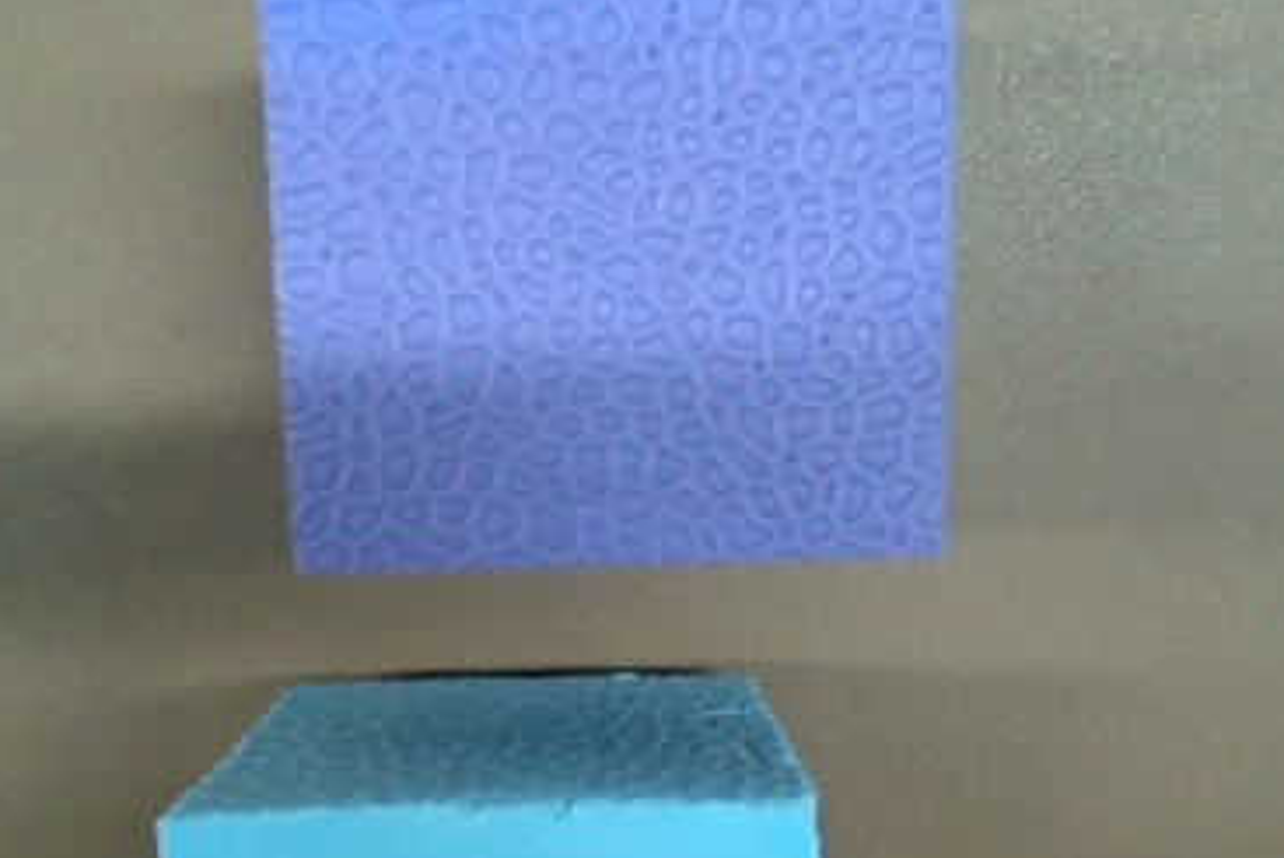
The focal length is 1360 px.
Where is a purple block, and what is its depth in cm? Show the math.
Pixel: (610, 127)
Opposite edges: (273, 227), (948, 214)
Size in the image = sqrt((948 - 273)**2 + (227 - 214)**2) = 675 px
Real size ~ 5.4 cm
Depth = focal length * real size / size in the image = 1360 * 5.4 / 675 = 10.9 cm
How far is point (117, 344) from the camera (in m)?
0.170
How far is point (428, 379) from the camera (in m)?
0.110
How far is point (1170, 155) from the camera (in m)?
0.168
